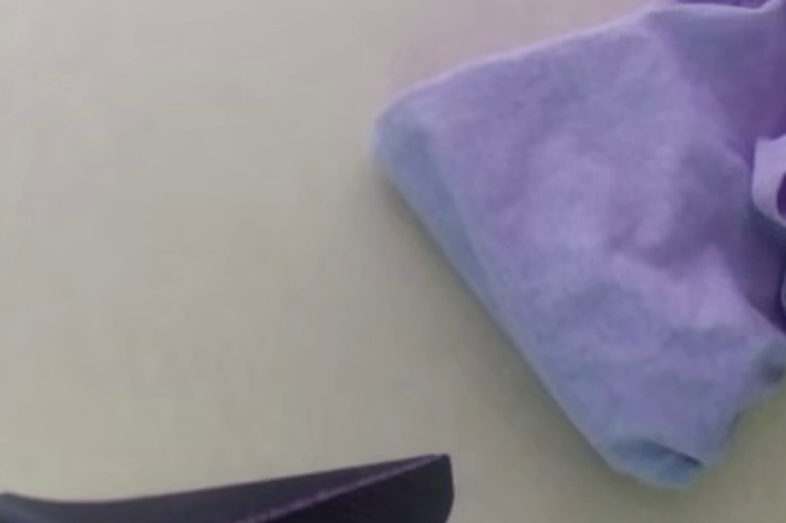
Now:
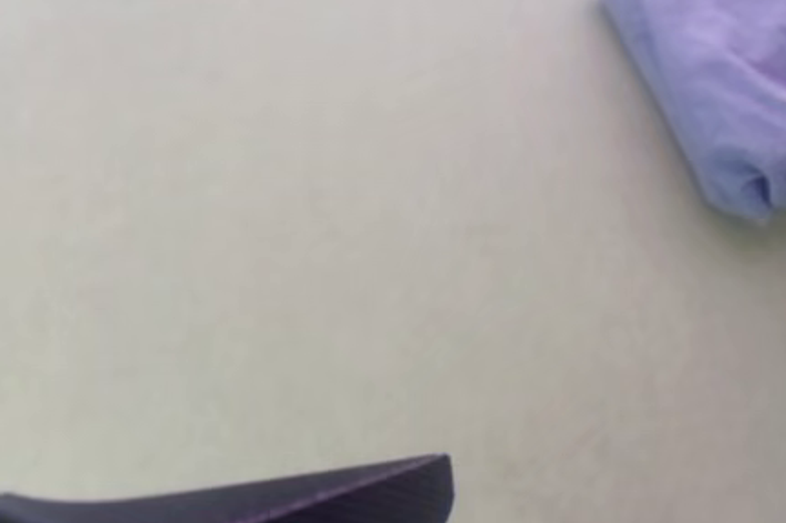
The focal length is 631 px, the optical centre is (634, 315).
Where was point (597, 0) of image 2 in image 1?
[383, 177]
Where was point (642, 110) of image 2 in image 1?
[486, 349]
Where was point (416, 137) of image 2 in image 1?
hidden
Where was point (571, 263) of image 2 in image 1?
out of view
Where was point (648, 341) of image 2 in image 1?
out of view
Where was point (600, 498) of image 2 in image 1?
out of view
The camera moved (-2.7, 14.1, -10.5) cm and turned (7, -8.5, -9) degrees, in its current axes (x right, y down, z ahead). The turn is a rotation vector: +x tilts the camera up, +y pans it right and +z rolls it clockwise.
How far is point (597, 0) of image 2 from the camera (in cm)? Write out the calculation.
In image 1: (383, 177)
Lens distortion: too large to triangulate
Depth ≈ 31.9 cm
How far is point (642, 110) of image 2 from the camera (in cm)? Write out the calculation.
In image 1: (486, 349)
Lens distortion: too large to triangulate
Depth ≈ 32.1 cm
